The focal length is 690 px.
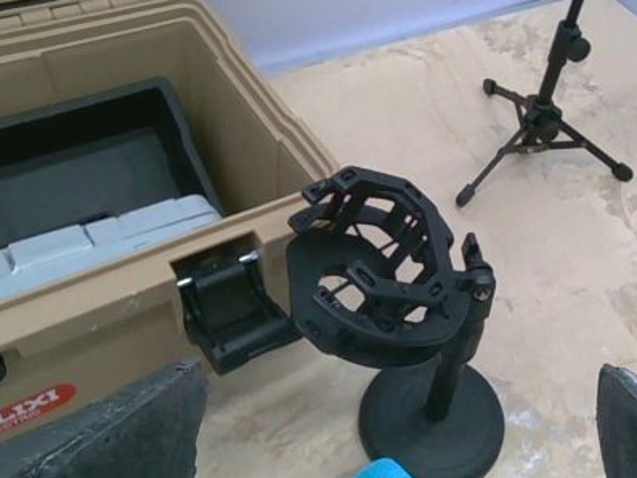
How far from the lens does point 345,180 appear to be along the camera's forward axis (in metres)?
0.360

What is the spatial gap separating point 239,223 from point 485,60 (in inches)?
20.51

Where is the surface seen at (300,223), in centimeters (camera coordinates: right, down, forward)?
(-0.8, -0.8, 37.3)

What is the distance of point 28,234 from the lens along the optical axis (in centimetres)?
54.3

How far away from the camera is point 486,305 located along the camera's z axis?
0.379 metres

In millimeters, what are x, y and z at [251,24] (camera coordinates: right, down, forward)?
(-67, -224, 754)

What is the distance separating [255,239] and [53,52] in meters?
0.225

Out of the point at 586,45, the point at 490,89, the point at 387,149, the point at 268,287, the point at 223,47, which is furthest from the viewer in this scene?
the point at 490,89

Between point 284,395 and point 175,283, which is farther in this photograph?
point 284,395

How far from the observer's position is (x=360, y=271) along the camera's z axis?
34.9 centimetres

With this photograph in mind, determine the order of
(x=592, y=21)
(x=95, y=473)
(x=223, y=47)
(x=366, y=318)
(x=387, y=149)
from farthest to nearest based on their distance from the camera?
(x=592, y=21), (x=387, y=149), (x=223, y=47), (x=366, y=318), (x=95, y=473)

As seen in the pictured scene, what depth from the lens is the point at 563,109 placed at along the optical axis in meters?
0.761

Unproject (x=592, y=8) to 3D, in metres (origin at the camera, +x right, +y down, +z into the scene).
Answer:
(0.376, -0.318, 0.906)

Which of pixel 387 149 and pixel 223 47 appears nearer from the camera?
pixel 223 47

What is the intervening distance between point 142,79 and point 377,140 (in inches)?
9.80

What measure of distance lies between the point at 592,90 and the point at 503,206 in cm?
24.3

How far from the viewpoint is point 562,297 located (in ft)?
1.937

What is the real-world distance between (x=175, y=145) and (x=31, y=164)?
0.103 meters

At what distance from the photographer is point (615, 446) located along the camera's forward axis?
124mm

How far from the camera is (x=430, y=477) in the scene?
470 millimetres

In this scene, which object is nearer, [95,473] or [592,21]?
[95,473]

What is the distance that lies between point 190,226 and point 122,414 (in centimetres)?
32.2

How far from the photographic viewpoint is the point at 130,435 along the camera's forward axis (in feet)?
0.373
